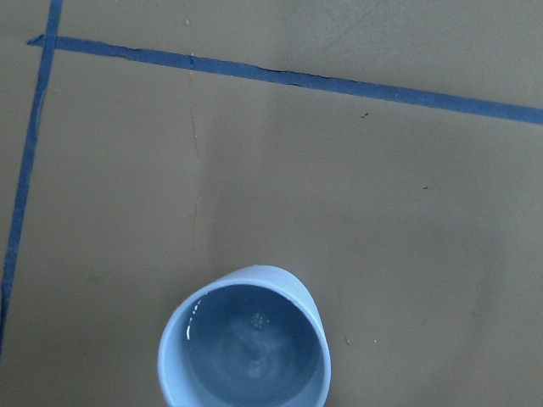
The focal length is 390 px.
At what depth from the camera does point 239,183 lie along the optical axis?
28.0 cm

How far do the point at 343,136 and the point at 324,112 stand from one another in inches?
0.85

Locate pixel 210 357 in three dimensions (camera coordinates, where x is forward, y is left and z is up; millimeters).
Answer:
(232, 36, -92)

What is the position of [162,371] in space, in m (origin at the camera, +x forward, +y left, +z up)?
(0.179, 0.050, -0.078)

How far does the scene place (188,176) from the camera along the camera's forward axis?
0.284 metres

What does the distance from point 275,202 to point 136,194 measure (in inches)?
4.04

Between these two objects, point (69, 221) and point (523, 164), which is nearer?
point (523, 164)

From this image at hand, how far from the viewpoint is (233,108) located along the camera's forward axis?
0.919 feet

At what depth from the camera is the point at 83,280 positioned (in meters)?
0.292

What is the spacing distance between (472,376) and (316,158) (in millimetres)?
182

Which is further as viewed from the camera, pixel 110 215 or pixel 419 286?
pixel 110 215

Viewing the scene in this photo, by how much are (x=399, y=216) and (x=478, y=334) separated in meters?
0.096

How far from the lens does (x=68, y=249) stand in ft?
0.962

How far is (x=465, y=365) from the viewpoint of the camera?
0.266 meters

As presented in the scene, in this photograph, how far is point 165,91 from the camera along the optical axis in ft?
0.935

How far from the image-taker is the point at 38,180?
295 millimetres

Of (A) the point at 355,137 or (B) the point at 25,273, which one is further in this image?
(B) the point at 25,273

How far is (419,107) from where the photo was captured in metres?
0.267

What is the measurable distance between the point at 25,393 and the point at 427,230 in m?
0.323

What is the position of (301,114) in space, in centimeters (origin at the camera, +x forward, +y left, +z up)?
(27.5, -2.0, 6.1)
